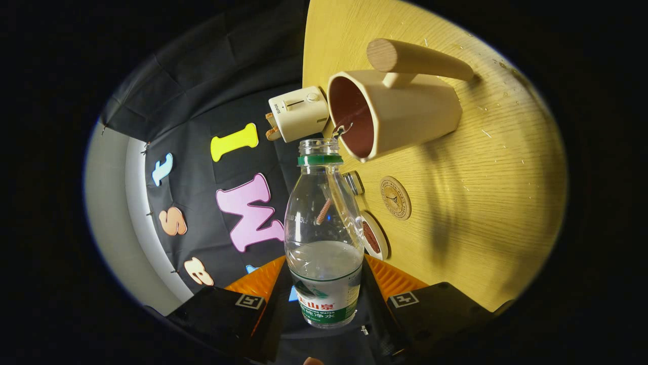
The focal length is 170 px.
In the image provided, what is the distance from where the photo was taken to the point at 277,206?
0.701 metres

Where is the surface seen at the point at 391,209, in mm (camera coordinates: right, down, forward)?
(129, 49, 329)

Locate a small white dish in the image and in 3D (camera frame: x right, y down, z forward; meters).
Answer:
(375, 236), at (0.118, 0.140, 0.402)

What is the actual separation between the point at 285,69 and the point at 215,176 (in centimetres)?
77.6

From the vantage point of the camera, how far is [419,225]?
24.4 centimetres

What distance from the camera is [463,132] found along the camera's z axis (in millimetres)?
107

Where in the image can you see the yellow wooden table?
[486,203]

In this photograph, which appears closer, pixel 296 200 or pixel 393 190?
pixel 296 200

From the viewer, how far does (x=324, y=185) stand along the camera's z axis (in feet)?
0.344

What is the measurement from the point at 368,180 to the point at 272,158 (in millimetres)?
502

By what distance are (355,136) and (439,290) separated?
0.149m

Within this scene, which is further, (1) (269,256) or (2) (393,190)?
(1) (269,256)

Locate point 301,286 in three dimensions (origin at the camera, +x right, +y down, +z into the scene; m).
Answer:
(-0.020, 0.081, 0.101)

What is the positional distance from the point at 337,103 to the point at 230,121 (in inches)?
34.93

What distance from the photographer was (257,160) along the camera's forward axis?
2.348 feet

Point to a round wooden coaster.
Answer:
(395, 198)

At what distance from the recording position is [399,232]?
0.326 m

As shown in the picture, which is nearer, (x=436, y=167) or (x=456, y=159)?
(x=456, y=159)

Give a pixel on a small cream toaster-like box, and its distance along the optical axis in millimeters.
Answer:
(298, 112), 380 millimeters

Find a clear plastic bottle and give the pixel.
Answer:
(321, 223)

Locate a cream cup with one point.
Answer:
(400,114)

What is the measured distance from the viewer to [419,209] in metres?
0.232

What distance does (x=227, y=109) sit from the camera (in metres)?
0.735
